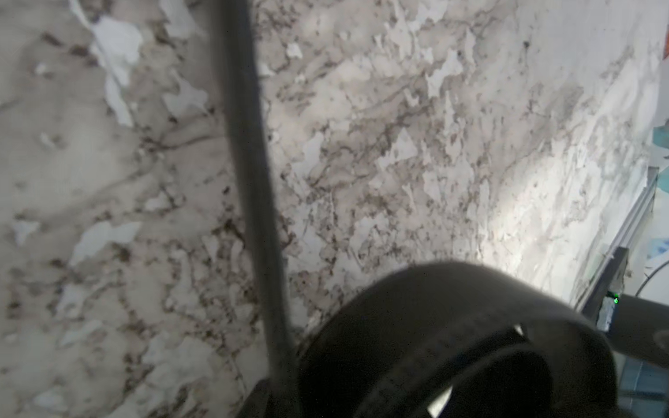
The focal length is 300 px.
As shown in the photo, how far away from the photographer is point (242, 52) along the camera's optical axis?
7.6 centimetres

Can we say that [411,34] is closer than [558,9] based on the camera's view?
Yes

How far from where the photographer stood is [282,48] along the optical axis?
0.083 metres

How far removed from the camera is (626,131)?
13.37 inches

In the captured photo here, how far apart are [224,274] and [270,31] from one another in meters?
0.062

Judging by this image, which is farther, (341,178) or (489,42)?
(489,42)

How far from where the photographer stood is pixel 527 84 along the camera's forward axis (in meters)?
0.175

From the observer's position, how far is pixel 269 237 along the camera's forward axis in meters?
0.086

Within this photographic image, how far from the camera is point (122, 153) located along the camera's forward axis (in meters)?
0.064

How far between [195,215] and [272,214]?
0.021 meters

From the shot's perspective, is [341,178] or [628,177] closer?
[341,178]

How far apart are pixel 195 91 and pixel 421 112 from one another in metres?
0.086

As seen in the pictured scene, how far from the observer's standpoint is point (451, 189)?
0.143 m

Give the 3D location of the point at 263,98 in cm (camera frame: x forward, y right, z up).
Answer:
(8.1, -1.9, 2.8)

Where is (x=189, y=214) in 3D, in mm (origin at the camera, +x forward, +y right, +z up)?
(73, -36, -2)

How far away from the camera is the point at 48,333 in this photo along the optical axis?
5.9 cm
